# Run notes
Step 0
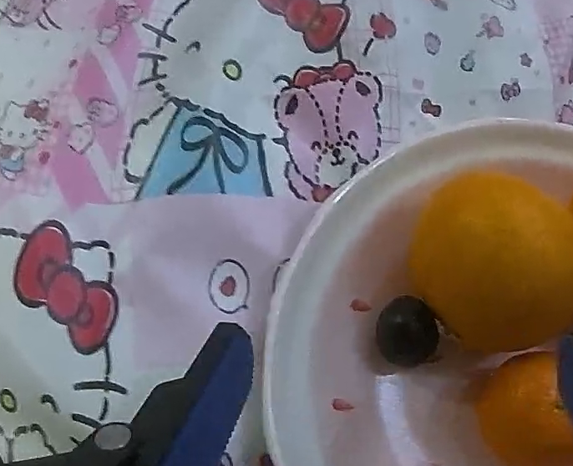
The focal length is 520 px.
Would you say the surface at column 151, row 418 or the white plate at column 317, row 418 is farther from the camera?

The white plate at column 317, row 418

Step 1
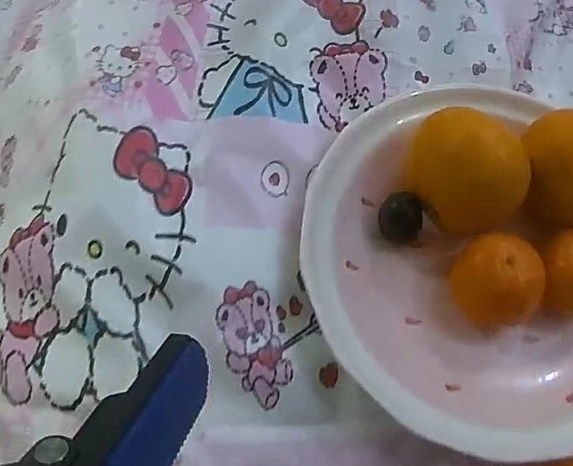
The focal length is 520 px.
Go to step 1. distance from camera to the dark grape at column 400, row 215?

Roughly 234 mm

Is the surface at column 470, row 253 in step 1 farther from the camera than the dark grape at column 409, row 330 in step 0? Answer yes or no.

Yes

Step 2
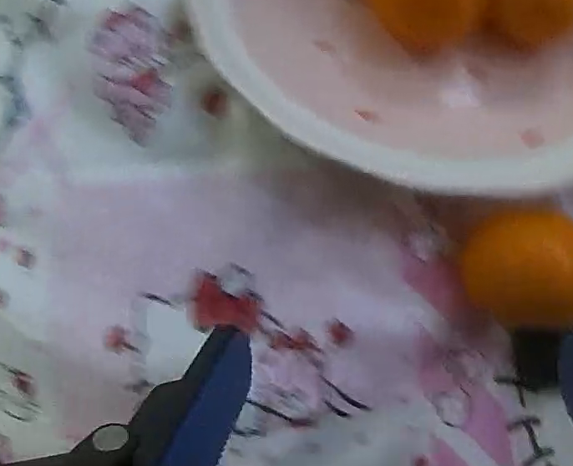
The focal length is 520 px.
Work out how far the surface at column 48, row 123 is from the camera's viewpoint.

Roughly 170 mm

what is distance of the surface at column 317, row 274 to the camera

Roughly 164 mm

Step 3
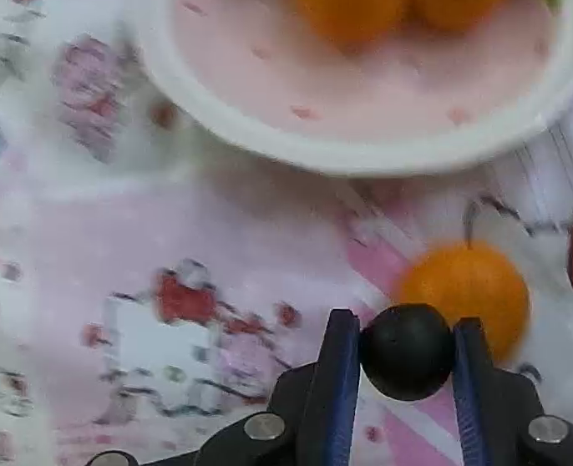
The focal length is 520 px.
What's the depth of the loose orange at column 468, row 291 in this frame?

Roughly 146 mm

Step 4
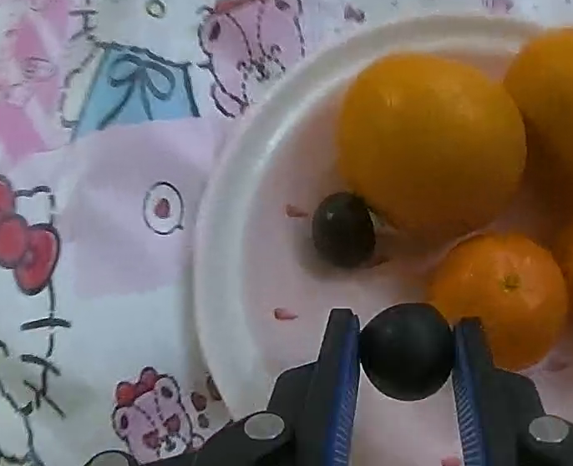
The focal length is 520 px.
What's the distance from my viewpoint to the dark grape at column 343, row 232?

Roughly 161 mm

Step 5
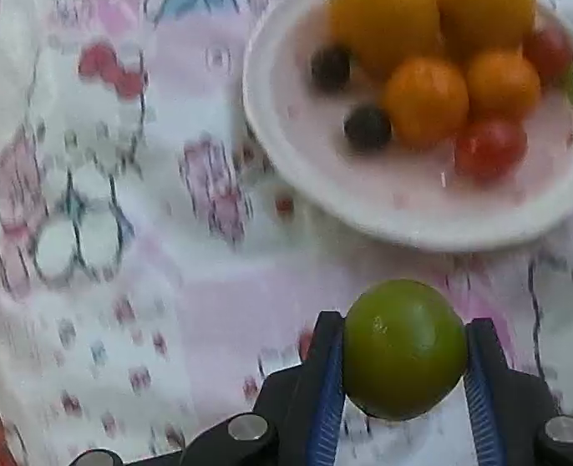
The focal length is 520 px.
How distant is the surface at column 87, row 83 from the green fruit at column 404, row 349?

Roughly 221 mm

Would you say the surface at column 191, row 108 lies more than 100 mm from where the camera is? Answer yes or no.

Yes

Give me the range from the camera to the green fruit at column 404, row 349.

Roughly 105 mm

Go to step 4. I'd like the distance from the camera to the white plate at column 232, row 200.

Roughly 165 mm

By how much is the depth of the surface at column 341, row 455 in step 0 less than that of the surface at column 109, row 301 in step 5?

66 mm

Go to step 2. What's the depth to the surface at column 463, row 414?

Roughly 150 mm

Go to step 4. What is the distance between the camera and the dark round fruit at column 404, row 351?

Roughly 108 mm

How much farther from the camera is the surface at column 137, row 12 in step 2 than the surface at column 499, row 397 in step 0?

33 mm

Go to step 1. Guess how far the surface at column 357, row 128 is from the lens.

Roughly 247 mm

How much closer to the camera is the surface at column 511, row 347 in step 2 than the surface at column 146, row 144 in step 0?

38 mm

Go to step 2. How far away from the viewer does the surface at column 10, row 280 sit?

Roughly 158 mm

